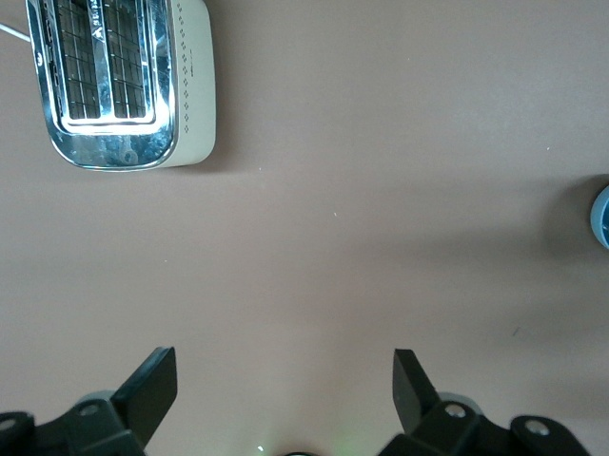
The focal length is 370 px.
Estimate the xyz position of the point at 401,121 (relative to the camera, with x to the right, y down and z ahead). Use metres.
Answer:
(0.143, -0.169, 0.560)

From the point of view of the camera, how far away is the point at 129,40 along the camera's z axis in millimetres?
429

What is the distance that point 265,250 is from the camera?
2.014 feet

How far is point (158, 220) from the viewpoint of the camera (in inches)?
24.09

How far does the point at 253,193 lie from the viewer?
594mm

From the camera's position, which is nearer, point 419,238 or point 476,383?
point 419,238

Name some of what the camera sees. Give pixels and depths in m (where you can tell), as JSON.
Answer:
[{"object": "brown table", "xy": [382, 189], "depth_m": 0.584}, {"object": "cream toaster", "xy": [119, 80], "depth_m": 0.417}, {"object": "blue bowl", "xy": [602, 218]}]

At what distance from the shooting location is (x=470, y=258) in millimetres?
601

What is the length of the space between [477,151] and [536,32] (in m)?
0.181

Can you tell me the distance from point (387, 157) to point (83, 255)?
0.537m

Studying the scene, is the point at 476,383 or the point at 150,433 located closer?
the point at 150,433

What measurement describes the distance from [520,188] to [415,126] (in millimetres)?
192

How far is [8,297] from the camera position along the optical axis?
654 mm

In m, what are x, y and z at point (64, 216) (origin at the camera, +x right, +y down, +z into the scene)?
(-0.411, -0.027, 0.618)

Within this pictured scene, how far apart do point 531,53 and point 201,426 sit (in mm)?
836

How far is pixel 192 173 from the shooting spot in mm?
593

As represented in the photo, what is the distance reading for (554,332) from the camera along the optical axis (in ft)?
2.038

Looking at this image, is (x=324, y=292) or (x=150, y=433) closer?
(x=150, y=433)
